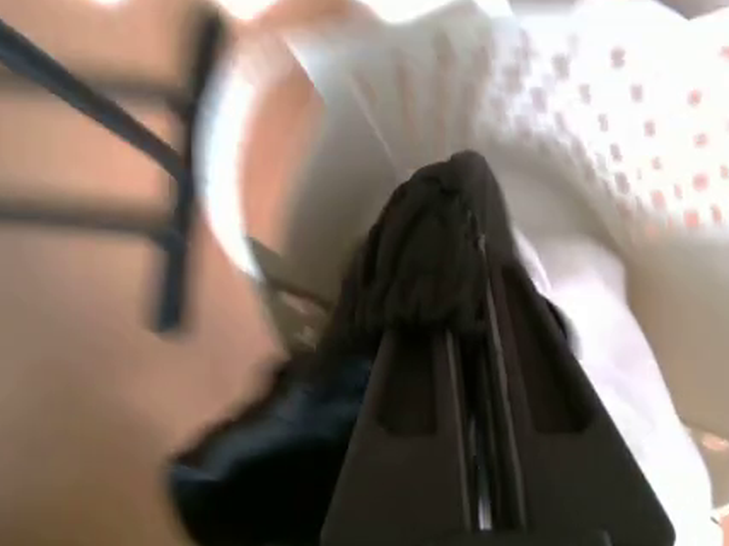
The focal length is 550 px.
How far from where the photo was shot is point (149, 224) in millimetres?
728

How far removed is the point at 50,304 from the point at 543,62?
64.4 cm

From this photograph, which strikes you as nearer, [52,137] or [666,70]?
[666,70]

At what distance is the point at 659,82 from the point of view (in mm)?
438

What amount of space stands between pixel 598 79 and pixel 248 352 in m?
0.502

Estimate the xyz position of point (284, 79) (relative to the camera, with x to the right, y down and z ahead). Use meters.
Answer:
(-0.104, -0.256, 0.752)

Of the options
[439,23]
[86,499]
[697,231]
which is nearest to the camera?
[439,23]

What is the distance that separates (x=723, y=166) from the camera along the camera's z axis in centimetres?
46.0

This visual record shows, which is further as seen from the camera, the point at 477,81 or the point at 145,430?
the point at 145,430

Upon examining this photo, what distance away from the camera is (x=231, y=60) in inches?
29.15

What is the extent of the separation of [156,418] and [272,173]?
1.117 feet

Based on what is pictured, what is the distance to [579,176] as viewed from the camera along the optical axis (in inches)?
24.54

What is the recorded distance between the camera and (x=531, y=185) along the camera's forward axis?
25.58 inches

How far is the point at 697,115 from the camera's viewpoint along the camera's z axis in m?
0.445

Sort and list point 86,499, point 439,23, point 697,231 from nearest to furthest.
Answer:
point 439,23
point 697,231
point 86,499

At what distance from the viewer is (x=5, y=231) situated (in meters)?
0.743

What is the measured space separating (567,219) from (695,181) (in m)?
0.173

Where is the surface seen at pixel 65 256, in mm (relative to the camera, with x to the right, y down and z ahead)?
(-374, -20, 735)

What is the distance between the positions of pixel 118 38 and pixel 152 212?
0.244m

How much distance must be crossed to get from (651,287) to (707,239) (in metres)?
0.086

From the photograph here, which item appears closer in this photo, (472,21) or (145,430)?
(472,21)

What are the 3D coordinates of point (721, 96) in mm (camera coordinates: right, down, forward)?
(284, -141, 416)

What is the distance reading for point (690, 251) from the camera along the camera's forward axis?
1.736 feet
